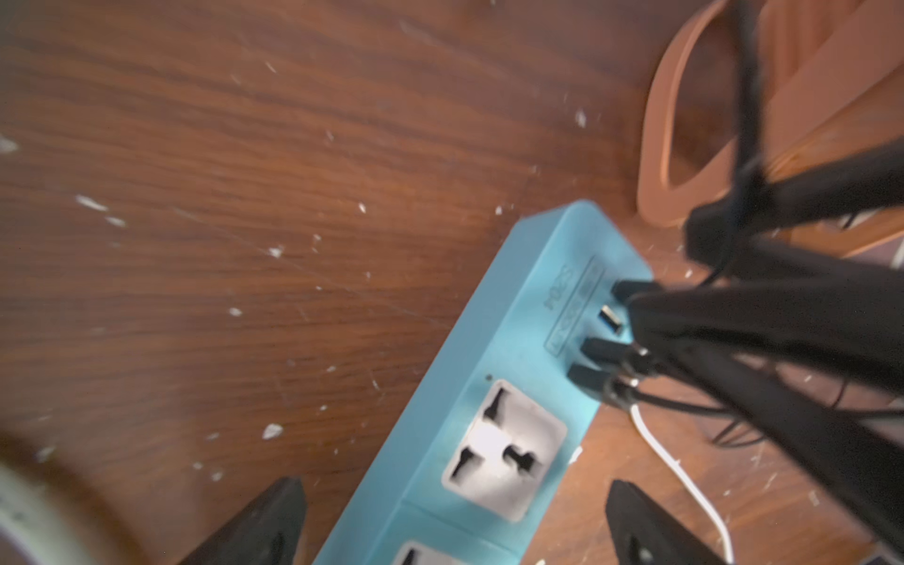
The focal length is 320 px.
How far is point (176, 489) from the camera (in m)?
0.094
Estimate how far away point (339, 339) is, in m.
0.114
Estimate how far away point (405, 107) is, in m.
0.127
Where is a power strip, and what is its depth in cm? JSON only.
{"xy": [450, 501], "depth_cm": 9.4}
